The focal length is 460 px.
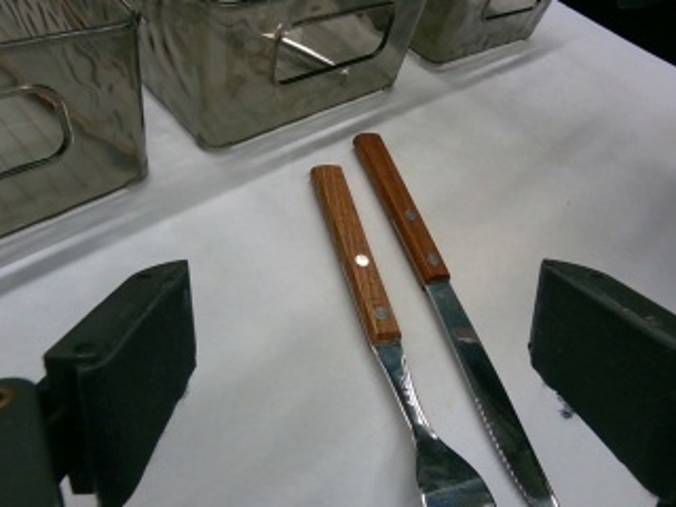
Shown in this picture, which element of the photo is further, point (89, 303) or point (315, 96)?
point (315, 96)

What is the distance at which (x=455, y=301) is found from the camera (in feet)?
0.678

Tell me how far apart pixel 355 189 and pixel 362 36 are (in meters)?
0.134

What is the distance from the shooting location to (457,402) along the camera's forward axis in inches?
7.18

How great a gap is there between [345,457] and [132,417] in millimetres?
105

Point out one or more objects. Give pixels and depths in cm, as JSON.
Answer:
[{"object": "fork", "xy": [360, 263], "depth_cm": 20.1}]

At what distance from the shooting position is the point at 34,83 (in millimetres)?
143

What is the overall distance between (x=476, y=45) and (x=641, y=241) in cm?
18.8

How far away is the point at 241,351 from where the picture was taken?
174mm

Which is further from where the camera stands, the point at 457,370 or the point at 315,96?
the point at 315,96

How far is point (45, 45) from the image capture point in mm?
138

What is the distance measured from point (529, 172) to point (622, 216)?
0.204 feet

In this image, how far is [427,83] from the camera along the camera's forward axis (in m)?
0.327

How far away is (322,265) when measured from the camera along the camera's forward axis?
0.207m

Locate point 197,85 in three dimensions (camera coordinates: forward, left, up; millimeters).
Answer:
(207, 64, 76)

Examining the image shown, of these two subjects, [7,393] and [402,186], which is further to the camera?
[402,186]

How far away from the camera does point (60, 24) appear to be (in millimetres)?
207

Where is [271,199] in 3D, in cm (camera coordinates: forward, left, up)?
(22.4, 3.3, 2.6)
